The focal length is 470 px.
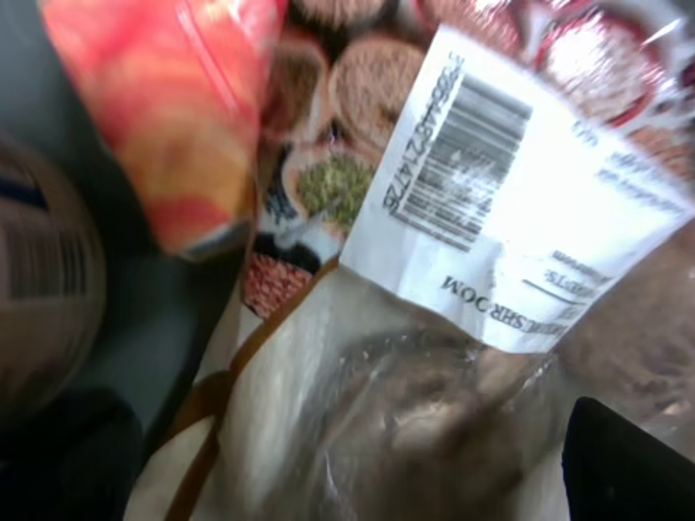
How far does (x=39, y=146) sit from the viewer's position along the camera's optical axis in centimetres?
10.1

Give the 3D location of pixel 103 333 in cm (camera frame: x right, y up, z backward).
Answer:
(-5.4, -1.6, -10.3)

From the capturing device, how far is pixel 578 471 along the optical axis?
8.3cm

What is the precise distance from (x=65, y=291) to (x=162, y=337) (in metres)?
0.03

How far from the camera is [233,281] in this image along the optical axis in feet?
0.35

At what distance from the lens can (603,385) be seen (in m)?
0.11

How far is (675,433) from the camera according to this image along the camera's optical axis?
112 millimetres

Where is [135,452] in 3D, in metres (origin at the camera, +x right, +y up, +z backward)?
(-0.038, -0.034, -0.083)

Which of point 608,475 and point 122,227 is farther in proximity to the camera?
point 122,227

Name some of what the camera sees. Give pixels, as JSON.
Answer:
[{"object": "orange bag", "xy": [171, 116]}, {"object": "clear-wrapped package", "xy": [424, 405]}, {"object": "white label", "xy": [526, 217]}]

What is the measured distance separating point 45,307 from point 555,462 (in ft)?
0.36

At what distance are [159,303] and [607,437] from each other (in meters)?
0.09

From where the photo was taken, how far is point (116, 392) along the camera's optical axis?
104mm

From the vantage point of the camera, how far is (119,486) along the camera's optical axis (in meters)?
0.08

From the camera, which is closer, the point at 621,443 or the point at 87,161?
the point at 621,443

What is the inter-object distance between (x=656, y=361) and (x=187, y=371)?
108mm

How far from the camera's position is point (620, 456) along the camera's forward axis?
0.231 ft
